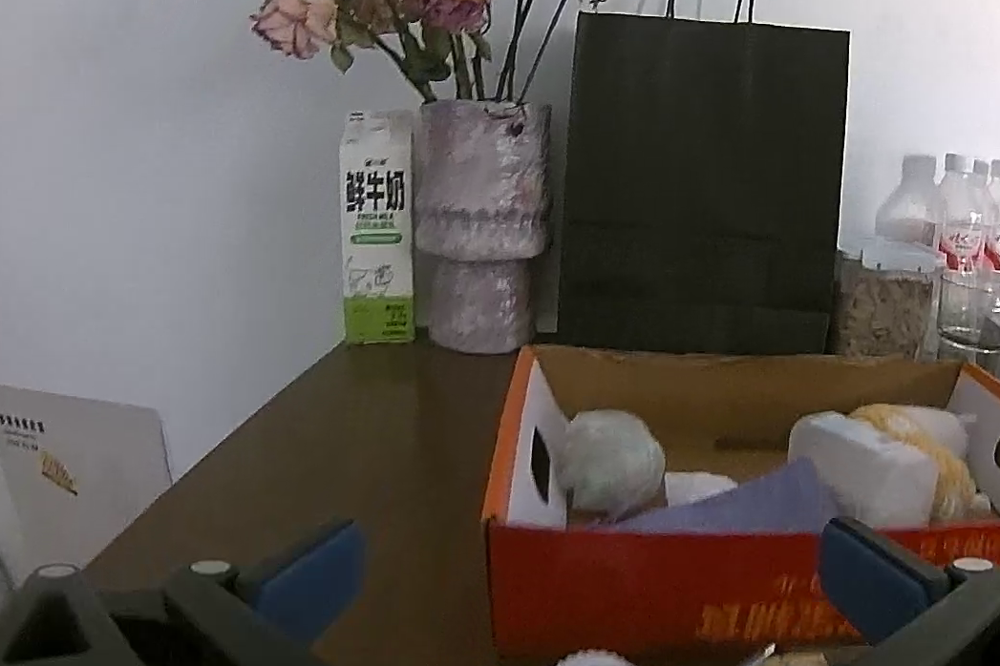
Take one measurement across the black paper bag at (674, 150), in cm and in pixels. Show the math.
Physical size ≈ 24.6 cm
Edges: (568, 144), (842, 161)
Size in pixels = sqrt((842 - 568)^2 + (161 - 144)^2) = 275 px
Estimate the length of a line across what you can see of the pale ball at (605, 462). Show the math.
Physical size ≈ 6.0 cm
Edges: (561, 455), (665, 472)
Size in pixels = sqrt((665 - 561)^2 + (472 - 455)^2) = 105 px
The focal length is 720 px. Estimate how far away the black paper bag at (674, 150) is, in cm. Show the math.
Depth = focal length * physical size / size in pixels = 720 * 24.6 / 275 = 64.4 cm
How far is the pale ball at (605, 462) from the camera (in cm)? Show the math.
Depth = focal length * physical size / size in pixels = 720 * 6.0 / 105 = 41.1 cm
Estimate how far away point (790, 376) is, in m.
0.484
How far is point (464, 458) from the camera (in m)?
0.476
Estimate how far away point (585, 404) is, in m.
0.490
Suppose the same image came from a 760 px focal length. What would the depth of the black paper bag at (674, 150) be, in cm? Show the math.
Depth = focal length * physical size / size in pixels = 760 * 24.6 / 275 = 68.0 cm
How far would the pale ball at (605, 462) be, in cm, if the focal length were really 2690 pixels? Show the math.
Depth = focal length * physical size / size in pixels = 2690 * 6.0 / 105 = 153.7 cm
